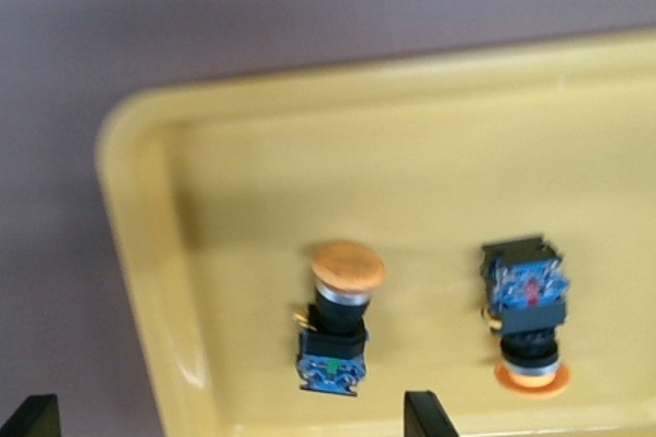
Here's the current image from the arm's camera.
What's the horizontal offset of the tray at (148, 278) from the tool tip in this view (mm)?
51 millimeters to the left, more or less.
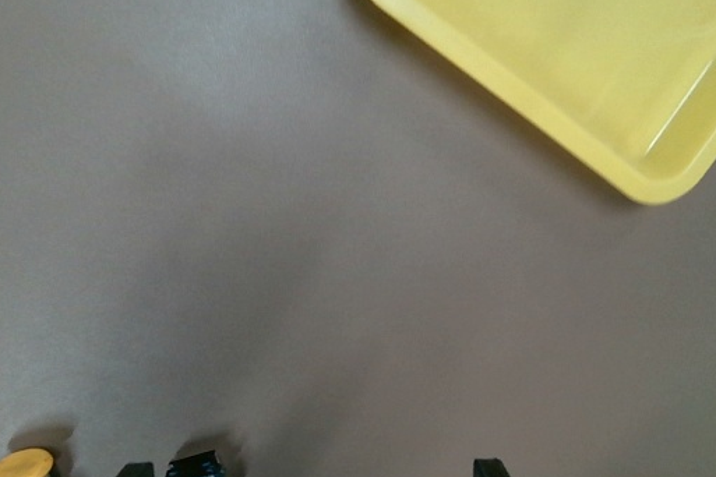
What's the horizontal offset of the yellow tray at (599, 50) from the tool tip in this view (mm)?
167 millimeters to the right, more or less.
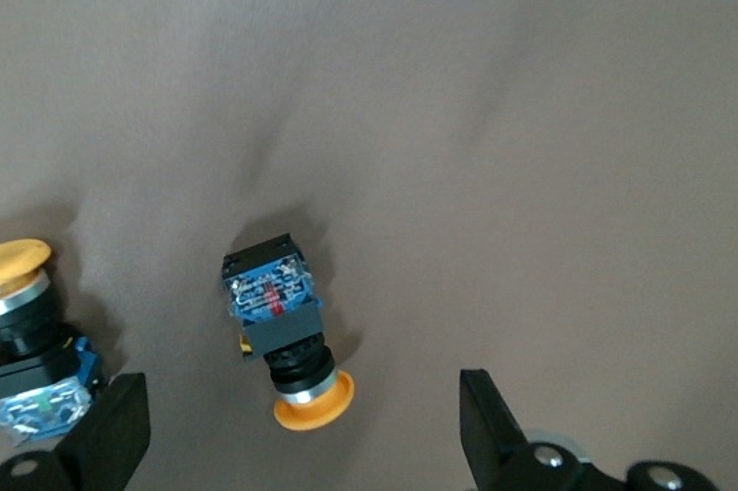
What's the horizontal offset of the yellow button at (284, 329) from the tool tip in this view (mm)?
12 millimeters to the left, more or less.
